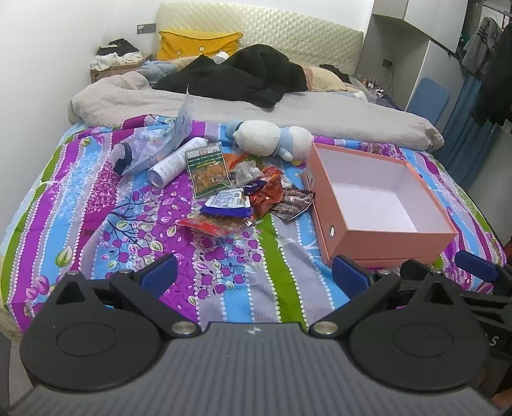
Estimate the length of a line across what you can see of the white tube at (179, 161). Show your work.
True size: about 5.5 cm
Edges: (172, 152), (185, 169)
Apparent size = sqrt((185 - 172)^2 + (169 - 152)^2) = 21 px
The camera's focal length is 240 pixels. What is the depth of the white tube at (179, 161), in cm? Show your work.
Depth = focal length * true size / apparent size = 240 * 5.5 / 21 = 62.9 cm
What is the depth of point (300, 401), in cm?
3.5
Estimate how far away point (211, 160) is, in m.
0.618
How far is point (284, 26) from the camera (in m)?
1.602
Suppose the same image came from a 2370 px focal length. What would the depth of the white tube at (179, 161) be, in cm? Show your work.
Depth = focal length * true size / apparent size = 2370 * 5.5 / 21 = 620.7 cm
